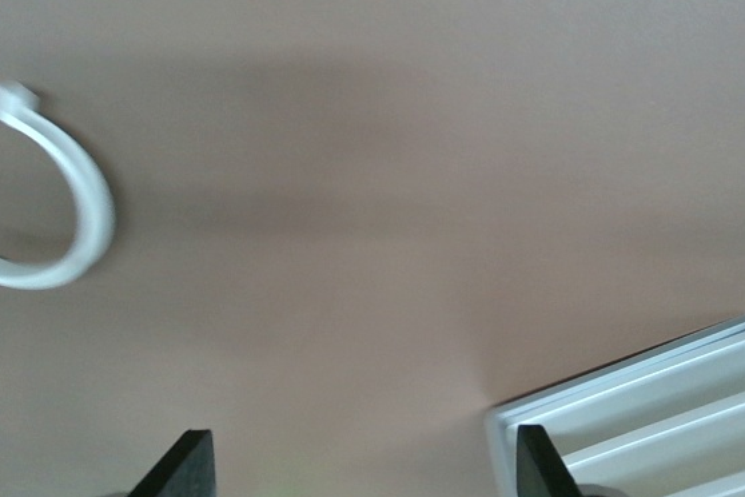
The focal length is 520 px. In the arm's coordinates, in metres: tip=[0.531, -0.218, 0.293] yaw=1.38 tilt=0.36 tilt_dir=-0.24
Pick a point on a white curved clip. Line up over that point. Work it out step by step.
White curved clip: at (12, 100)
Going straight down, the gripper lands at: (392, 163)
Offset right in the image ≈ -0.297 m
Offset up in the image ≈ 0.060 m
Image right, in the arm's axes = (cos(yaw), sin(yaw)) = (cos(1.38), sin(1.38)) = (0.190, 0.982)
Image up, in the arm's axes = (-sin(yaw), cos(yaw)) = (-0.982, 0.190)
Move = offset right × image right + offset up × image up = -0.297 × (0.190, 0.982) + 0.060 × (-0.982, 0.190) = (-0.115, -0.280) m
Goal = tip + move = (0.531, -0.218) + (-0.115, -0.280) = (0.416, -0.498) m
Length of the move = √((-0.115)² + (-0.280)²) = 0.303 m
Lined up already (within 0.02 m)? 0.303 ≥ 0.02, so no
